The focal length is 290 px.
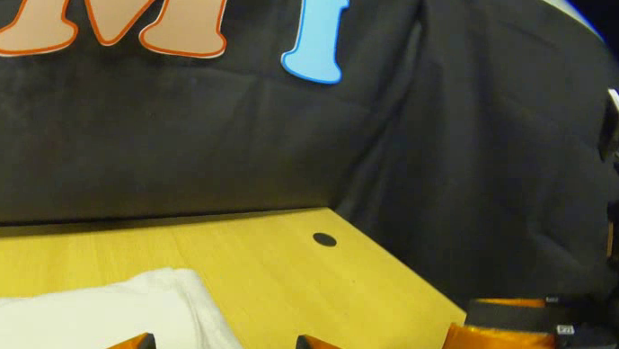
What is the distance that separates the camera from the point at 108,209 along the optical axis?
370 mm

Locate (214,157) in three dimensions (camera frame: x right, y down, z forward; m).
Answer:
(-0.155, -0.034, 0.456)

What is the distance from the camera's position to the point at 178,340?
0.640 ft

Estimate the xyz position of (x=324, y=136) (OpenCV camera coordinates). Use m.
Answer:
(0.034, -0.090, 0.595)

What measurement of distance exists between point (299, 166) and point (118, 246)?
383mm

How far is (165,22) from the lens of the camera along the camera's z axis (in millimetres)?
305

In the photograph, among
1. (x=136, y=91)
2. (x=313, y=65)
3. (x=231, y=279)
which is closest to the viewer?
(x=136, y=91)

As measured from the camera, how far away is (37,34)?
0.613ft

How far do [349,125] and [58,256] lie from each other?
0.62m

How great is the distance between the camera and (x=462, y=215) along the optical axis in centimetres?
71.0

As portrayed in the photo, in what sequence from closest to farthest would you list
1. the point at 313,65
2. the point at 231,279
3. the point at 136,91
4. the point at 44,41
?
the point at 44,41 < the point at 136,91 < the point at 231,279 < the point at 313,65

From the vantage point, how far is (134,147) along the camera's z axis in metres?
0.36

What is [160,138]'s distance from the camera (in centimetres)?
38.0

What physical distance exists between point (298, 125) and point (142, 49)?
315 millimetres

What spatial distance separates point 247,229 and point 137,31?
1.449ft

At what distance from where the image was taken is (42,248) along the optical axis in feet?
0.92

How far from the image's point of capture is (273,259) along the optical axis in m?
0.48

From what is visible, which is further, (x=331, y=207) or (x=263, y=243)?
(x=331, y=207)

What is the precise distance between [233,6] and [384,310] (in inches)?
23.52

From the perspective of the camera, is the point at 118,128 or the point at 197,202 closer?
the point at 118,128

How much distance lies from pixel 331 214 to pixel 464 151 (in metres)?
0.42

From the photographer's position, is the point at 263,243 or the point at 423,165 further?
the point at 423,165

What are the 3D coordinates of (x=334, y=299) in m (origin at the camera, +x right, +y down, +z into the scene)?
(0.050, 0.225, 0.425)
